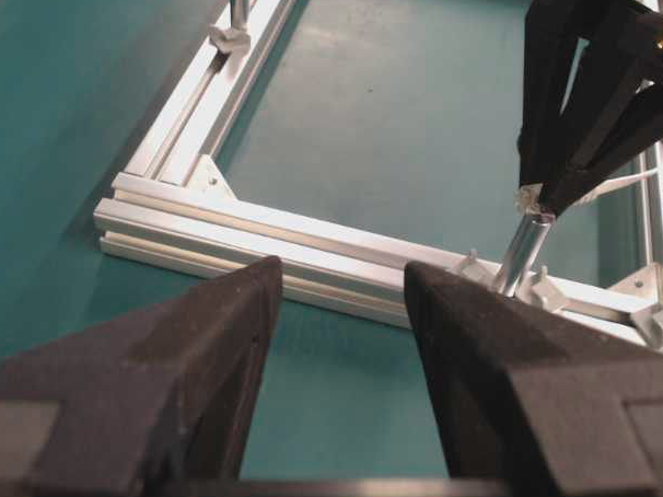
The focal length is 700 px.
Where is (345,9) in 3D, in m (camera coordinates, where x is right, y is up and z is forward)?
(0.010, 0.174, 0.504)

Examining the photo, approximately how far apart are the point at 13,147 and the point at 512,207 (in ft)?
0.92

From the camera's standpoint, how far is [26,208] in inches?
14.04

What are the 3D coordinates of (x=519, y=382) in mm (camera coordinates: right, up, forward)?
(20, -14, 74)

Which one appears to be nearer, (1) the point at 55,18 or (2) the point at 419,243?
(2) the point at 419,243

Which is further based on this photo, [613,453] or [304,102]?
[304,102]

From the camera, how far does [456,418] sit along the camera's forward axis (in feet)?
0.39

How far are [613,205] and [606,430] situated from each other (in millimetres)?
364

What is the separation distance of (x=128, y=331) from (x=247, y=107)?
0.35 metres

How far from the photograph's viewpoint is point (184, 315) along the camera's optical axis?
98mm

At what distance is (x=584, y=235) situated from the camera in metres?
0.39

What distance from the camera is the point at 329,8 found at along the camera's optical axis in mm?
503

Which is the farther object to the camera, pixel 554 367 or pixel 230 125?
pixel 230 125

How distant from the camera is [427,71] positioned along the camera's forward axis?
466mm

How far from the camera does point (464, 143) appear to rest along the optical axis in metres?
0.42

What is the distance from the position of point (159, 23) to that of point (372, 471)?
1.092 feet

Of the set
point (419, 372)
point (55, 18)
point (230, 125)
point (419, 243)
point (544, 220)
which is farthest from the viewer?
point (55, 18)

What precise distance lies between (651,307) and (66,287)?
0.27 m

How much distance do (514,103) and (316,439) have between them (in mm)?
269

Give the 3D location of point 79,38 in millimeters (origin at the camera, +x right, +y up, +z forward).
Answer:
(-164, 137, 450)

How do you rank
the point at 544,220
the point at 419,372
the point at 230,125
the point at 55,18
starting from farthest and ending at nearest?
1. the point at 55,18
2. the point at 230,125
3. the point at 419,372
4. the point at 544,220

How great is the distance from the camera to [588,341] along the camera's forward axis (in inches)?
3.33

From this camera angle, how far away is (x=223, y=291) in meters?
0.11
